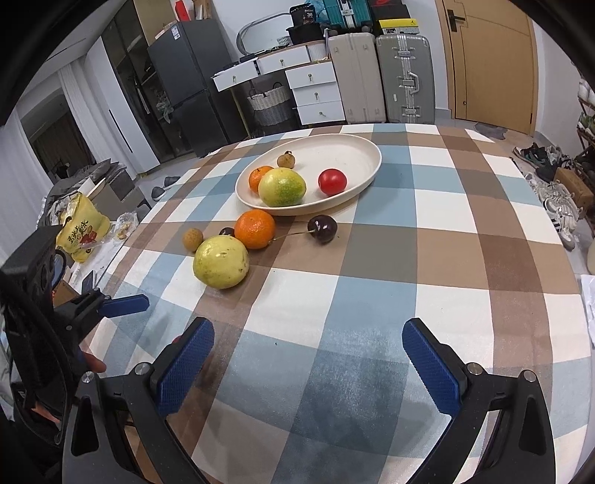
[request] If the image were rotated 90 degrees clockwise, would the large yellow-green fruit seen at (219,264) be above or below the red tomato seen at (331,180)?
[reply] Above.
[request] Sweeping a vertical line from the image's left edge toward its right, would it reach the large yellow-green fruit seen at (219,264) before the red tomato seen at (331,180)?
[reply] Yes.
